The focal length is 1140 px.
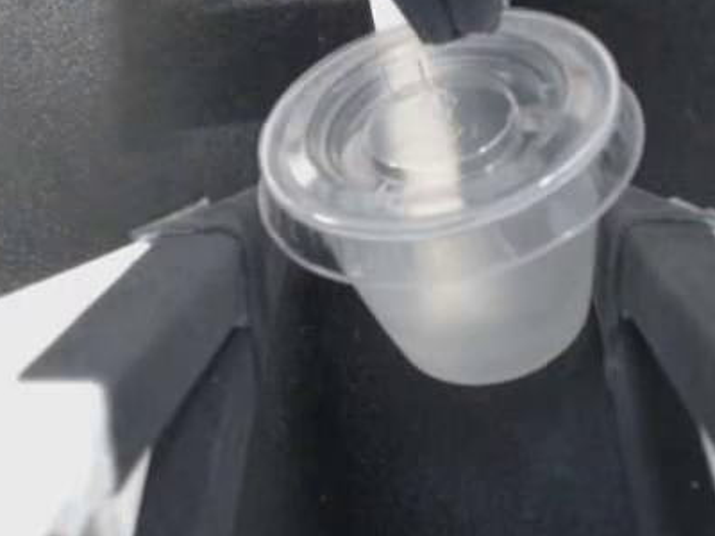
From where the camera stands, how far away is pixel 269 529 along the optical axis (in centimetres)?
15.2

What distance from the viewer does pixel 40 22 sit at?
0.619ft

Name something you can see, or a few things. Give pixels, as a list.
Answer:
- cup (471, 265)

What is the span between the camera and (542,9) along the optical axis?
0.549 ft

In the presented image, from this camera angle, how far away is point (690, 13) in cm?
16.0

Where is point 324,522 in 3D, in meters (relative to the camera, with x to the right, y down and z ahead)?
(-0.004, 0.033, 0.151)

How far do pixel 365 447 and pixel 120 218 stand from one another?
0.052 m

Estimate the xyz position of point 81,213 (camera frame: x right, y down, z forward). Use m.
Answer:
(-0.042, -0.008, 0.175)

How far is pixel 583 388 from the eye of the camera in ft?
0.481

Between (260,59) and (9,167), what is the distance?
0.142 ft

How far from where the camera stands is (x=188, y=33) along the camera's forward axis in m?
0.180

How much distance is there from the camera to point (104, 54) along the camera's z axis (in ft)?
0.602

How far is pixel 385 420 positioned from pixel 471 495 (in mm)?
15

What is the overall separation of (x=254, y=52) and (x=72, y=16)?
0.034 m

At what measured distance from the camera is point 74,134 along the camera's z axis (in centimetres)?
18.0
